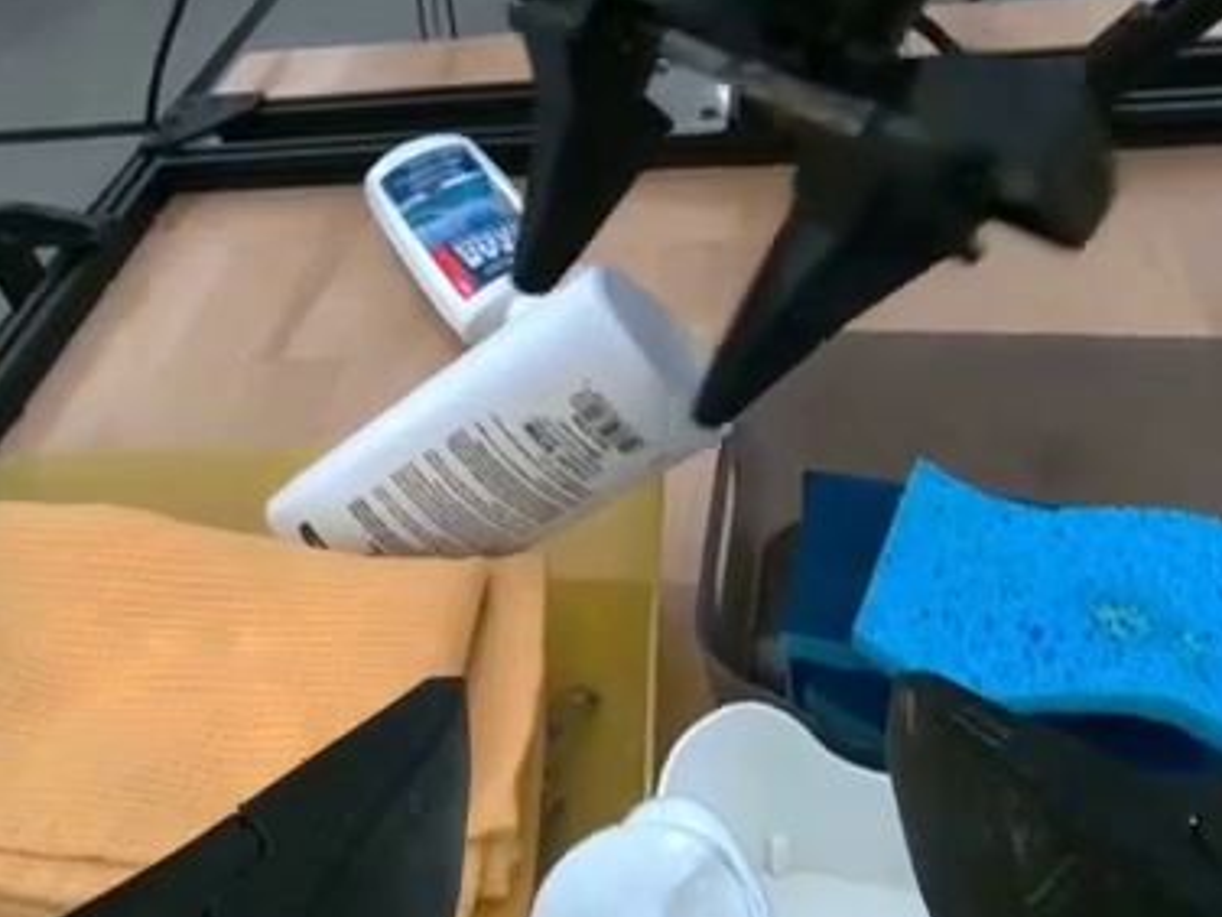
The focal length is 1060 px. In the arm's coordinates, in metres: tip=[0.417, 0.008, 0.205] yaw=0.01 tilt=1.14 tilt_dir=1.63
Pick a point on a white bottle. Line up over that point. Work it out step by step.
White bottle: at (485, 421)
Spot straight below the gripper: below the image
Offset right in the image ≈ -0.044 m
Offset up in the image ≈ 0.156 m
Image right, in the arm's axes = (cos(yaw), sin(yaw)) = (cos(0.01), sin(0.01)) = (1.000, 0.010)
Image up, in the arm's axes = (-sin(yaw), cos(yaw)) = (-0.010, 1.000)
Move = offset right × image right + offset up × image up = -0.044 × (1.000, 0.010) + 0.156 × (-0.010, 1.000) = (-0.046, 0.156) m
Goal = tip + move = (0.417, 0.008) + (-0.046, 0.156) = (0.371, 0.164) m
Length of the move = √((-0.046)² + 0.156²) = 0.163 m
Lined up to begin with (within 0.02 m)? 0.163 ≥ 0.02, so no
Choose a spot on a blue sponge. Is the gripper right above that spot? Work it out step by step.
Blue sponge: at (1096, 606)
Spot straight below the gripper: below the image
Offset right in the image ≈ 0.105 m
Offset up in the image ≈ 0.105 m
Image right, in the arm's axes = (cos(yaw), sin(yaw)) = (cos(0.01), sin(0.01)) = (1.000, 0.010)
Image up, in the arm's axes = (-sin(yaw), cos(yaw)) = (-0.010, 1.000)
Move = offset right × image right + offset up × image up = 0.105 × (1.000, 0.010) + 0.105 × (-0.010, 1.000) = (0.104, 0.106) m
Goal = tip + move = (0.417, 0.008) + (0.104, 0.106) = (0.521, 0.114) m
Length of the move = √(0.104² + 0.106²) = 0.148 m
Lined up (within 0.02 m)? 0.148 ≥ 0.02, so no
